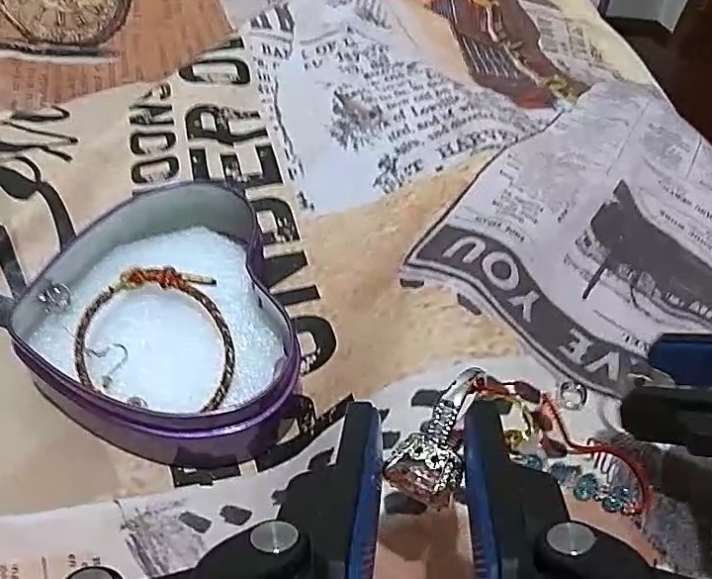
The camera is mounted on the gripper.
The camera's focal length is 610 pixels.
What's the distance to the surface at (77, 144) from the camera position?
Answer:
Close to 0.301 m.
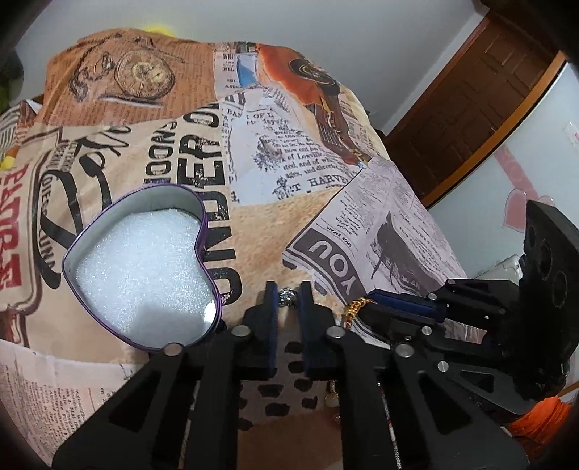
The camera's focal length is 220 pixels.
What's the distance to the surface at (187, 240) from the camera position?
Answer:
Close to 0.124 m.
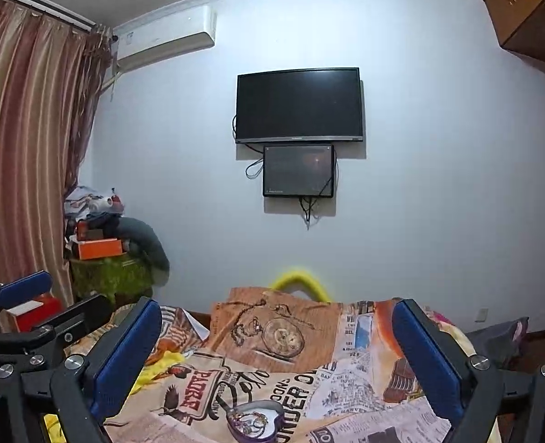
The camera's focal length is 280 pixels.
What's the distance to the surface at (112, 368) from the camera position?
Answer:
Close to 0.074 m.
